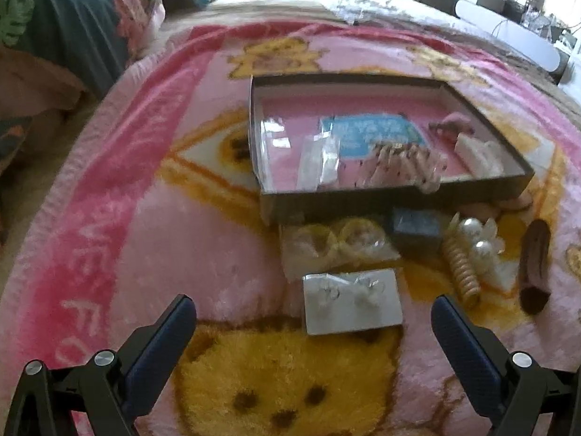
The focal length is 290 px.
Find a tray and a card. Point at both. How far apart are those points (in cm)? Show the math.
Tray: at (388, 196), depth: about 22.5 cm
Card: at (352, 303), depth: about 18.4 cm
Offset across the image: about 8.1 cm
Depth offset = 22.5 - 18.4 = 4.1 cm
Distance = sqrt(offset across the image^2 + depth offset^2) = sqrt(8.1^2 + 4.1^2) = 9.1 cm
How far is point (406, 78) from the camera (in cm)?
38.6
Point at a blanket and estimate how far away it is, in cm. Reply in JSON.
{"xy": [218, 248], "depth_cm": 22.2}
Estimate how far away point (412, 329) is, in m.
0.180
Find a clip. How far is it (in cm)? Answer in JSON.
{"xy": [535, 268], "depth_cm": 20.8}
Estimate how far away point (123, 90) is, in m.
0.361
